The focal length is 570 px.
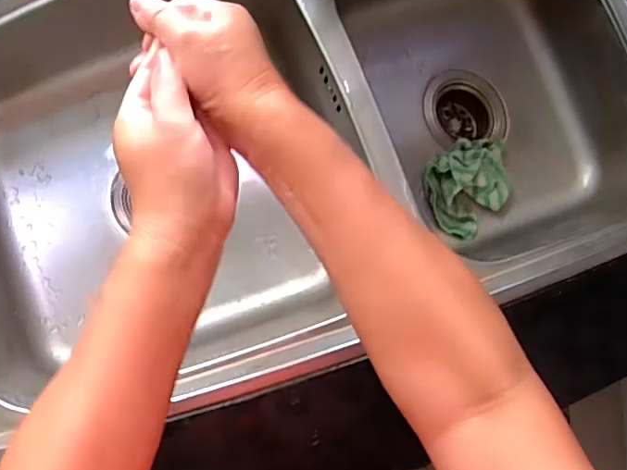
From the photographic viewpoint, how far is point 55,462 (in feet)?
0.808

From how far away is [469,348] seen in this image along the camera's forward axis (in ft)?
0.914

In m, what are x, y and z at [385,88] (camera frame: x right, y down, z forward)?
(0.091, -0.171, 0.656)

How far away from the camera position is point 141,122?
0.992 ft

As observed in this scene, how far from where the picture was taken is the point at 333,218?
30.8 centimetres

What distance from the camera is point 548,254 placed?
52.9 centimetres

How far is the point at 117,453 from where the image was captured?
0.266 m

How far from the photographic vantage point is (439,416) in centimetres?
28.9

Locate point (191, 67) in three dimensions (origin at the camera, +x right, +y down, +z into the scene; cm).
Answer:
(-6.3, -9.4, 30.5)

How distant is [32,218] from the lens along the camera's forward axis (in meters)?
0.623

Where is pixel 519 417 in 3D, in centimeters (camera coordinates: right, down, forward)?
(10.5, 8.2, 25.7)

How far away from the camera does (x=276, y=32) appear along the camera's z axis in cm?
60.5
